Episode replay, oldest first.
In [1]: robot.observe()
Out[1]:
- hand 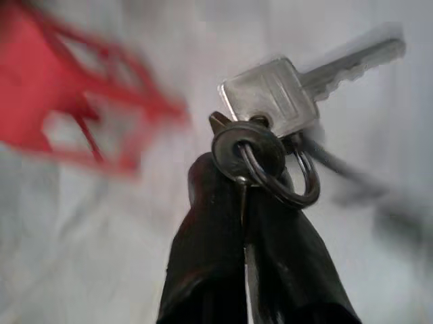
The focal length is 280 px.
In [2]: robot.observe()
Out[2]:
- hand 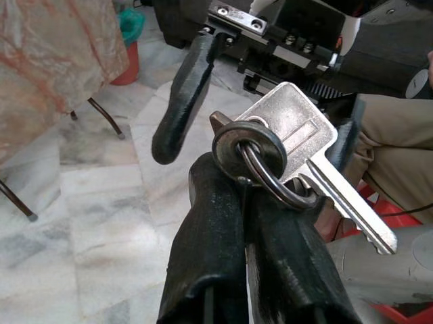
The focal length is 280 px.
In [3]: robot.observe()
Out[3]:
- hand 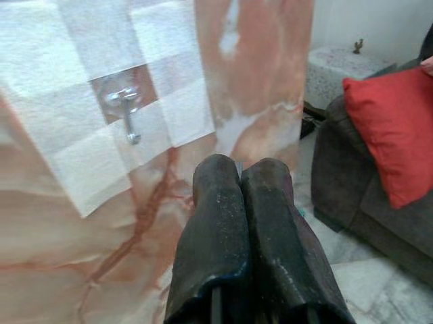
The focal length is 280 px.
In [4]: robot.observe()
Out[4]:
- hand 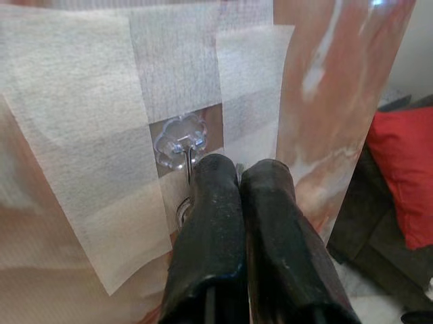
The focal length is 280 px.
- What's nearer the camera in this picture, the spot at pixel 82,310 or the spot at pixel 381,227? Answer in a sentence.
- That would be the spot at pixel 82,310.
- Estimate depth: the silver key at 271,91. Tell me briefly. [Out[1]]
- Roughly 3.7 inches.
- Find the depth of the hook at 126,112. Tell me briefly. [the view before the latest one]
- 5.8 inches or so.
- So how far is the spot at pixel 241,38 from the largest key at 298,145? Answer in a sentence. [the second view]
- I'd say 3.0 inches.
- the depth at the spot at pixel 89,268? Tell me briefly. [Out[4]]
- 3.8 inches, roughly.
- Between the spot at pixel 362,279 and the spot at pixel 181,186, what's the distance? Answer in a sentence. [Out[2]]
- It's about 32.4 inches.
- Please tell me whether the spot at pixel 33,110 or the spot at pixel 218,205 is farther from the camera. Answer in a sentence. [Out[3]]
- The spot at pixel 33,110, it's more distant.
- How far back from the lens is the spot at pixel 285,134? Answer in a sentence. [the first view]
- It's roughly 3.4 inches from the lens.
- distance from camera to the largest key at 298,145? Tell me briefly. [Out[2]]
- Roughly 3.5 inches.
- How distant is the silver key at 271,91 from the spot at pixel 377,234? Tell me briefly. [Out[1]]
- About 26.6 inches apart.
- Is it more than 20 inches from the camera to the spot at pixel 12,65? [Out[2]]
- yep
